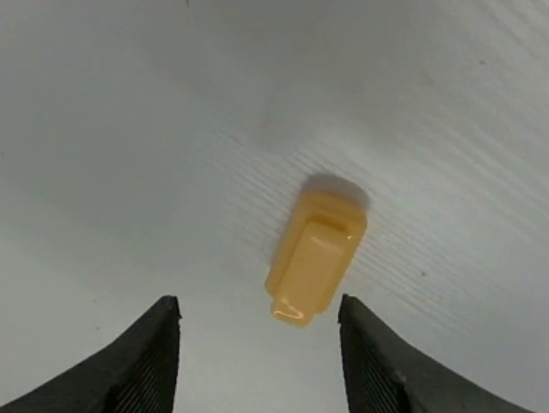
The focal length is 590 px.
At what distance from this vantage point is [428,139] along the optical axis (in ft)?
0.59

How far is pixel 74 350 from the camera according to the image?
249mm

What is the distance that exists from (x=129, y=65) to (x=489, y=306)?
5.76 inches

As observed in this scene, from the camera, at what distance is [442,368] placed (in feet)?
0.31

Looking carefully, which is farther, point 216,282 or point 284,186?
point 216,282

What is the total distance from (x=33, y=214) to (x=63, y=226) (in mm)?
12

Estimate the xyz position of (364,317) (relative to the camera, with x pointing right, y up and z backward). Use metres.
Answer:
(0.019, -0.024, -0.125)

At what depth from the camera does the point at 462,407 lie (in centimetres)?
7.8

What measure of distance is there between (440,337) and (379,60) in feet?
0.34

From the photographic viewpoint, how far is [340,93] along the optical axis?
0.18 meters

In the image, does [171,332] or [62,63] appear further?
[62,63]

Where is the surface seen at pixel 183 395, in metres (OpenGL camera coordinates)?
(-0.039, -0.082, -0.249)

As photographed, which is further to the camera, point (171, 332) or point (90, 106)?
point (90, 106)

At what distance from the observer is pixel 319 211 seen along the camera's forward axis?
18.5 centimetres

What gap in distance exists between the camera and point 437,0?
164 millimetres

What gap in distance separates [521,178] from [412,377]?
0.11m

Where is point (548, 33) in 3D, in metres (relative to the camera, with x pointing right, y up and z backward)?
(0.075, 0.047, -0.163)

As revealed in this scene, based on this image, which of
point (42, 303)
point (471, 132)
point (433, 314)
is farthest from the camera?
point (42, 303)

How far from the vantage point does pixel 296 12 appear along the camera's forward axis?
171mm

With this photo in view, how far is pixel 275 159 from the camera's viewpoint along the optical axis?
0.19 metres

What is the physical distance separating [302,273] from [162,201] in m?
0.06

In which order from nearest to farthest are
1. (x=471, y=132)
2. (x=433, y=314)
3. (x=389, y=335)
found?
(x=389, y=335) < (x=471, y=132) < (x=433, y=314)

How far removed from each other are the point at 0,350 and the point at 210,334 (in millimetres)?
101
